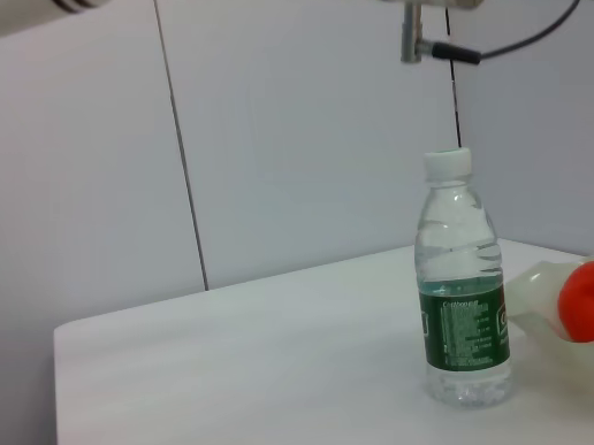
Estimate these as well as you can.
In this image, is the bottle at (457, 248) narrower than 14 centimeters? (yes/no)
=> Yes.
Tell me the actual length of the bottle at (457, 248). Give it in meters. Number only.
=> 0.175
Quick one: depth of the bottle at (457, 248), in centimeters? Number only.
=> 46.8
